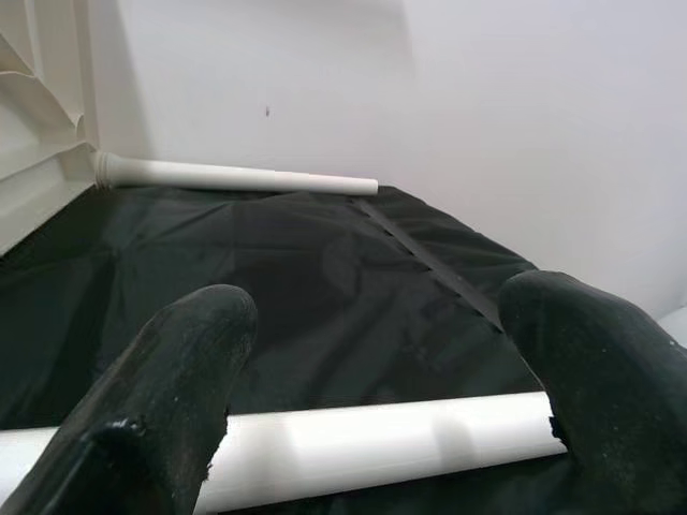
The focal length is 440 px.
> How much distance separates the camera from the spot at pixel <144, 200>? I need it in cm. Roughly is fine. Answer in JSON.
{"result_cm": 49}
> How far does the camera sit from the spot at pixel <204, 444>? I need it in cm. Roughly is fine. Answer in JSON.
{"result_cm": 7}
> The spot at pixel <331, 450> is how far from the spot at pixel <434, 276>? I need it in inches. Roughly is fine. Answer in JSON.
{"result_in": 9}
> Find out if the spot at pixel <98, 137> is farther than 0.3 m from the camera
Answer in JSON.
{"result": true}
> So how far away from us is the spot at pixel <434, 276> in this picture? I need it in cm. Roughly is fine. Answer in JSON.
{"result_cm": 40}
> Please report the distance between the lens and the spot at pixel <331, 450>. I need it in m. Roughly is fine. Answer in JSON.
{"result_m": 0.18}
